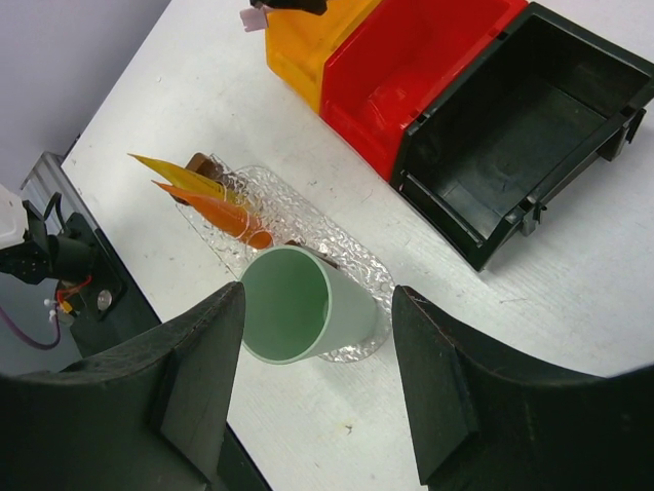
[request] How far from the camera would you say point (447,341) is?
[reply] ~3.6 inches
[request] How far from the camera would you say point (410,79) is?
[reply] ~17.3 inches
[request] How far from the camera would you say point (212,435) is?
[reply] ~4.3 inches
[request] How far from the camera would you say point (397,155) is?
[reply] ~14.4 inches
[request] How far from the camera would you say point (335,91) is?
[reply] ~16.6 inches
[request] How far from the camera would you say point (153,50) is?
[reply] ~26.7 inches
